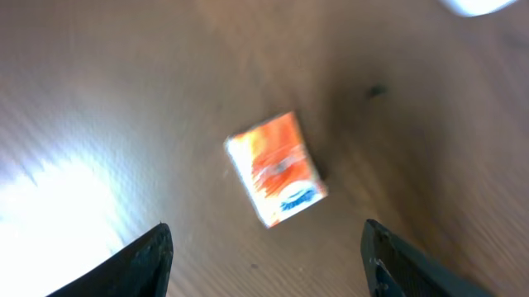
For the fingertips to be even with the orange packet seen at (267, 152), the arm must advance 10.8 centimeters.
